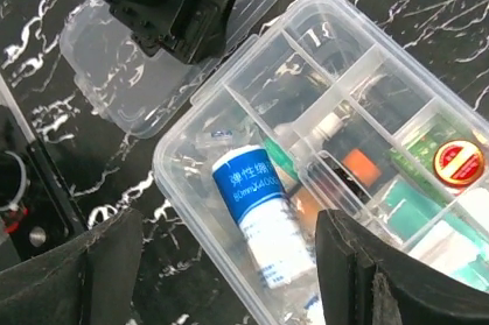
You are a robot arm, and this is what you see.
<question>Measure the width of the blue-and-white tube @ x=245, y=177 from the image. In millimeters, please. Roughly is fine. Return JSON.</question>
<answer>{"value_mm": 30}</answer>
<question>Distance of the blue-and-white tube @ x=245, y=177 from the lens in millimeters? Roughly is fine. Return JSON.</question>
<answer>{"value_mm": 264}</answer>
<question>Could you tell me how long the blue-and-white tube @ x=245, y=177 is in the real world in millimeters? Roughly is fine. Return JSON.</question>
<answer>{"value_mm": 81}</answer>
